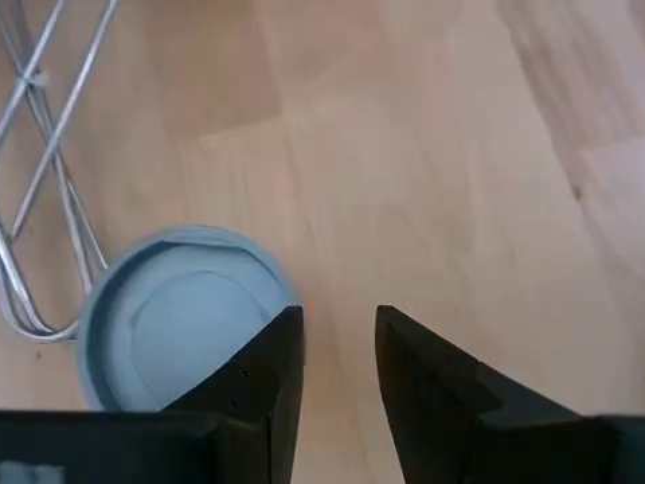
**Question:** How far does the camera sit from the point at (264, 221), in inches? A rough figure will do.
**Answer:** 6 in

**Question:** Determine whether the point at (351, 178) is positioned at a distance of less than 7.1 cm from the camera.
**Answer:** no

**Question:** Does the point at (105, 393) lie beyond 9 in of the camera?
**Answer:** no

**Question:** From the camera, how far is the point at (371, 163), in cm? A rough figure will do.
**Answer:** 16 cm

